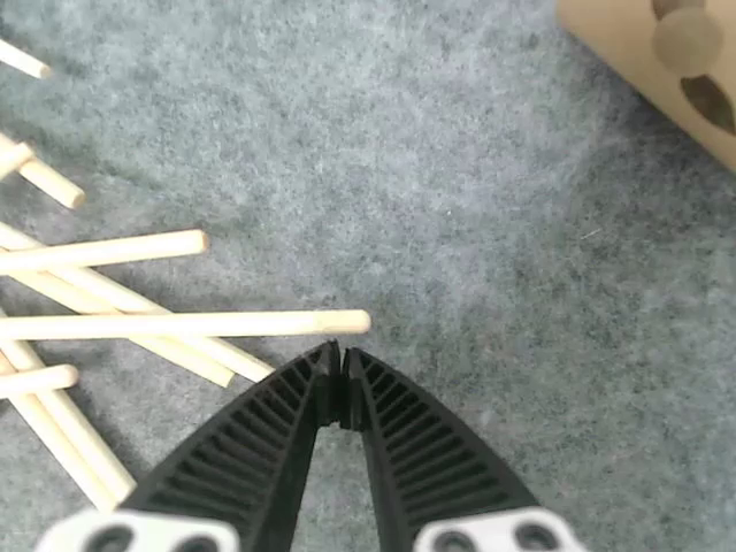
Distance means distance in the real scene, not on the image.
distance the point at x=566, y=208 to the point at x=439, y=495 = 8.6 cm
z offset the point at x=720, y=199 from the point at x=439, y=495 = 5.4 cm
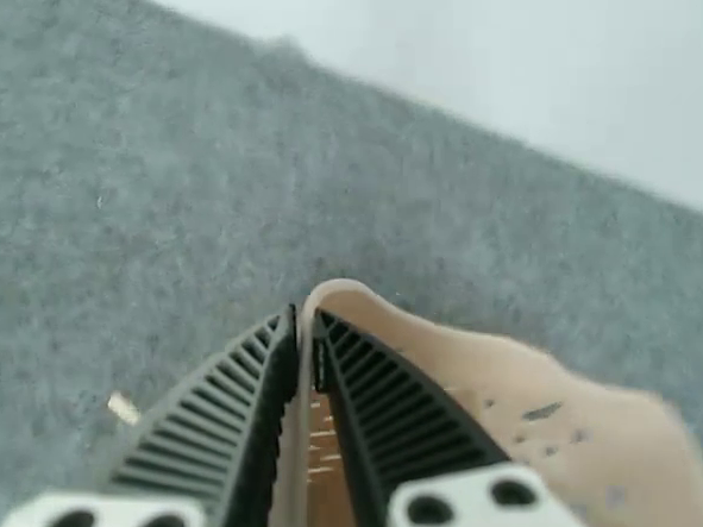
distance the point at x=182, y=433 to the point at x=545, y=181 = 36.3 cm
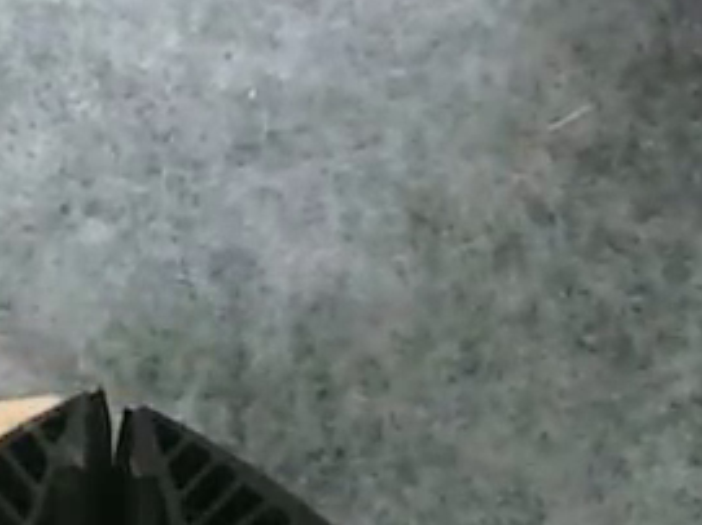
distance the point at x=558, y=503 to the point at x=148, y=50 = 7.1 cm
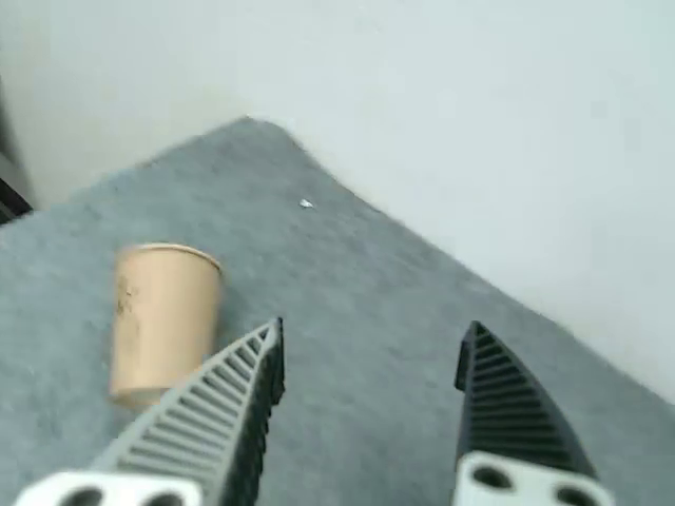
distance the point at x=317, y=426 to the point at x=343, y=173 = 25.6 cm
